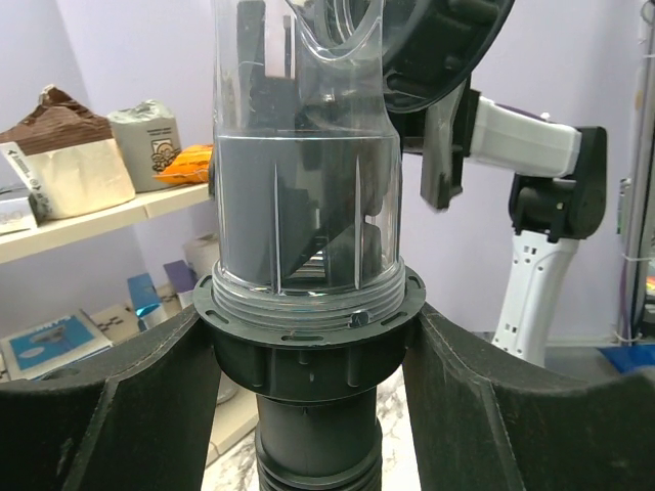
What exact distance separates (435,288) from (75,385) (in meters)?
0.838

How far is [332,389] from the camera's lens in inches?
3.94

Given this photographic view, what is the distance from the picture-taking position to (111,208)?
537 millimetres

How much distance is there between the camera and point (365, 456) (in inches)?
5.23

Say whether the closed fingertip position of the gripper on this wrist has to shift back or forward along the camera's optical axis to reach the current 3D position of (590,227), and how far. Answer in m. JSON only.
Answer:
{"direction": "forward", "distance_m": 0.319}

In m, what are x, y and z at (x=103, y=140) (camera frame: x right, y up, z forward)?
(-0.300, 0.145, 0.525)

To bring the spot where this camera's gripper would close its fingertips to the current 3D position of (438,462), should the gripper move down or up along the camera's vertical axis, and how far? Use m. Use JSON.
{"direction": "down", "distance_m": 0.032}

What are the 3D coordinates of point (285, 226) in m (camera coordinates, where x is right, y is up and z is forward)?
(-0.010, 0.005, 0.092)

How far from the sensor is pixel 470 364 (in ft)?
0.266

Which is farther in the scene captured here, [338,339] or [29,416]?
[338,339]

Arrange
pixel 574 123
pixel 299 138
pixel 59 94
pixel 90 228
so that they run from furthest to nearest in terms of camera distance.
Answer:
1. pixel 574 123
2. pixel 59 94
3. pixel 90 228
4. pixel 299 138

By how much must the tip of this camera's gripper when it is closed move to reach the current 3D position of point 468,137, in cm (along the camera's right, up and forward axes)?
(12.8, 11.9, 20.4)

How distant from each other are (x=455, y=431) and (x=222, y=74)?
94 millimetres

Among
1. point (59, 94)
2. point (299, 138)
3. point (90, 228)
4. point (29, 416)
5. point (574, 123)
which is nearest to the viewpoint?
point (29, 416)

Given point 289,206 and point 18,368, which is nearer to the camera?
point 289,206

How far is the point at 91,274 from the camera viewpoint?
31.66 inches

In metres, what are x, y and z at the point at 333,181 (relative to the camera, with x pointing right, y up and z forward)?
(0.001, 0.015, 0.090)

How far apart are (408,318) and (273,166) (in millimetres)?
52

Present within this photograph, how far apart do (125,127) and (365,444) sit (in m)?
0.634

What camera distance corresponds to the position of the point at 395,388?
0.757 m

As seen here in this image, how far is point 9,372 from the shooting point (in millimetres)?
507

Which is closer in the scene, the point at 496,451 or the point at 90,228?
the point at 496,451

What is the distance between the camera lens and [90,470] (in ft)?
0.213

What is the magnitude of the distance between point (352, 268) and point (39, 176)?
0.554m

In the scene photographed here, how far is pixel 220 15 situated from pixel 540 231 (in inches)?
19.05

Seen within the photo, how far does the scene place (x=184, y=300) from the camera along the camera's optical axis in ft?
2.063

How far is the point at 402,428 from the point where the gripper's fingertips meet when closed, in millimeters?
599
